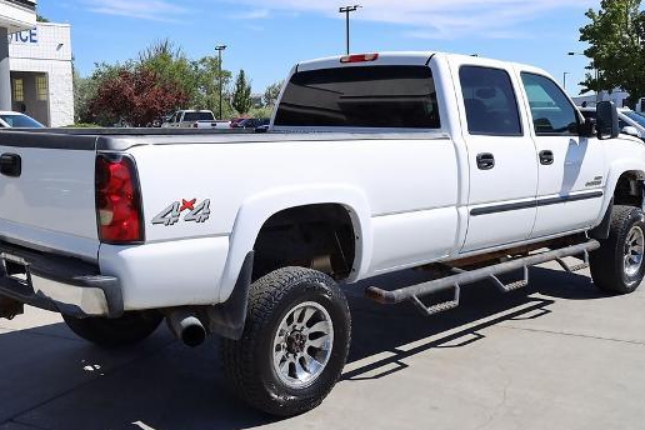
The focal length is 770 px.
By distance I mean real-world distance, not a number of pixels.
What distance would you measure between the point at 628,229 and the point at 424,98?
2.84 metres

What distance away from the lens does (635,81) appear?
34.4 meters

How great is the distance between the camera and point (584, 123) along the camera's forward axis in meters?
6.48

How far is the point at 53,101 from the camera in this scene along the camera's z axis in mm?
36369

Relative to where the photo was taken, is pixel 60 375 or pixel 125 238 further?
pixel 60 375

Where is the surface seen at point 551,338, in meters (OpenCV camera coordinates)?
(1.73, 0.93, 5.85)

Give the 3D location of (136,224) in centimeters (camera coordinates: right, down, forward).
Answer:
(-85, 4, 348)

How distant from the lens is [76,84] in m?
59.5

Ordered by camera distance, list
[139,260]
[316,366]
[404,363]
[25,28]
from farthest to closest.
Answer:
[25,28]
[404,363]
[316,366]
[139,260]

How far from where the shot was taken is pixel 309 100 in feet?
20.2

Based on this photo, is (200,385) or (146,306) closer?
(146,306)

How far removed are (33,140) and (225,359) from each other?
1.50 m

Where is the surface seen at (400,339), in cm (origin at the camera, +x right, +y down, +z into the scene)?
(59, 94, 581)

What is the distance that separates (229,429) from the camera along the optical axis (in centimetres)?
411

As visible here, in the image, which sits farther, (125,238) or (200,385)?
(200,385)

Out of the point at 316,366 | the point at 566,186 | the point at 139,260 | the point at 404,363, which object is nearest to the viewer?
the point at 139,260

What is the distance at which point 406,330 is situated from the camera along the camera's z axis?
6052 millimetres

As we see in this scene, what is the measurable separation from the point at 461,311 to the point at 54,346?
3344 millimetres

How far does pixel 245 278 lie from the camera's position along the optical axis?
12.8 feet

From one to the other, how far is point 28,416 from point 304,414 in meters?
1.55

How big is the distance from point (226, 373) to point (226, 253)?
0.72 metres

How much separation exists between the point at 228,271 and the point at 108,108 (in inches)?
1644

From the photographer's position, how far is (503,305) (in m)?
6.86
